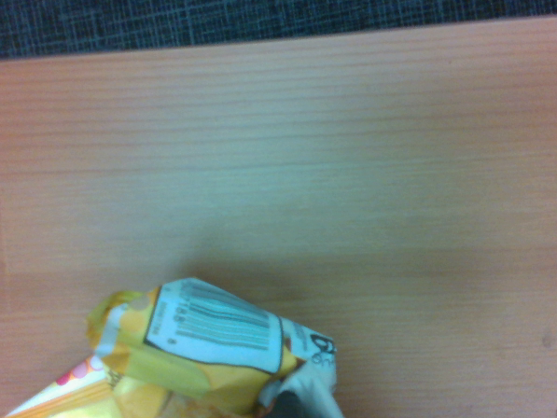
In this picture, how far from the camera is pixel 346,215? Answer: 18.7 cm
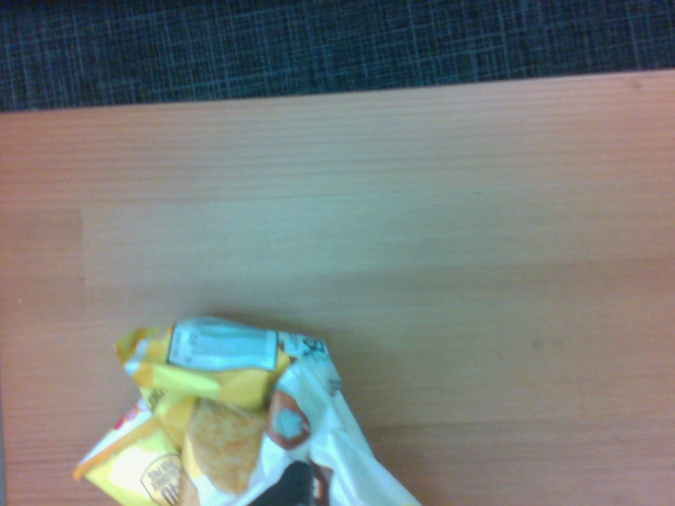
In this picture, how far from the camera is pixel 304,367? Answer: 20.4 cm
